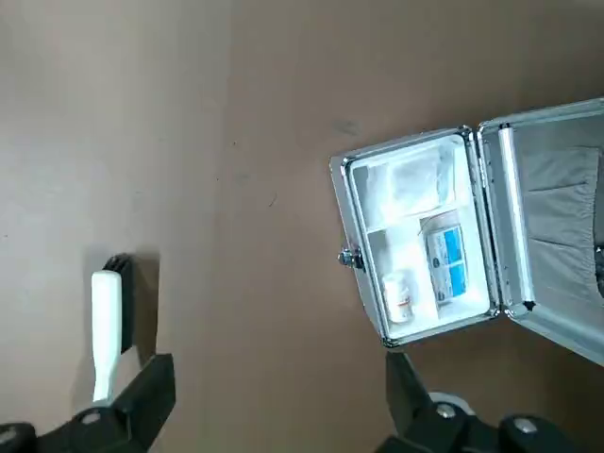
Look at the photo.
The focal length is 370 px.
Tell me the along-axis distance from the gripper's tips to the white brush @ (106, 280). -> 33.0 centimeters.
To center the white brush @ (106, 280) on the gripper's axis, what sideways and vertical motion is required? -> 25.9 centimeters to the left, then 5.5 centimeters down.
